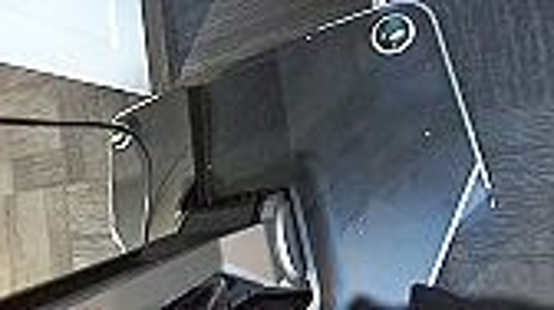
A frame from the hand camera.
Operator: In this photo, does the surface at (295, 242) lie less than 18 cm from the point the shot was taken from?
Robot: Nope
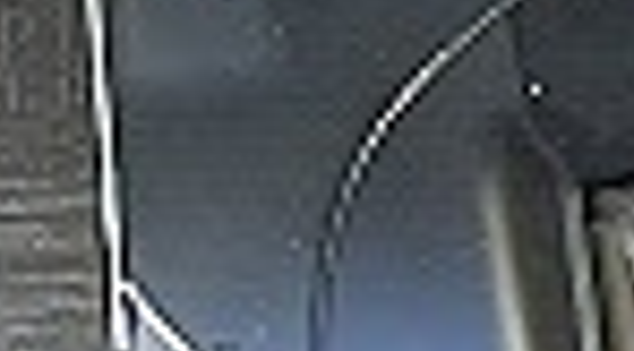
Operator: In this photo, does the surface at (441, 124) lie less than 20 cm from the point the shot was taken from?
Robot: Nope
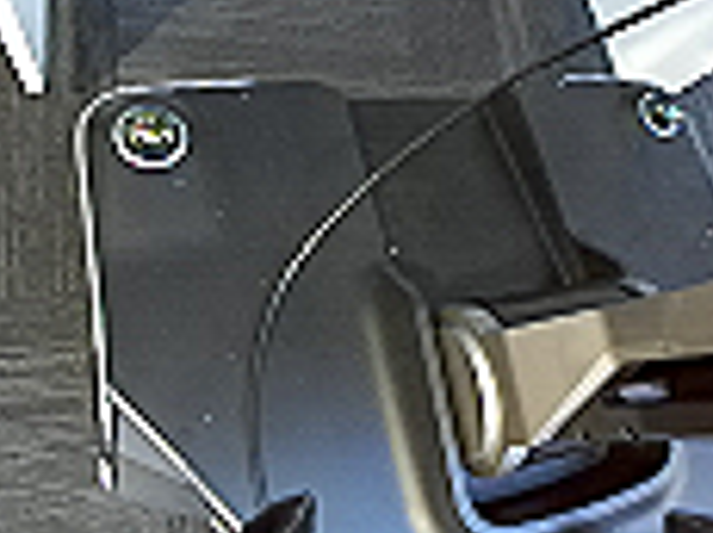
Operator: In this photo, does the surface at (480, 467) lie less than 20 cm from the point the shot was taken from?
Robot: Nope
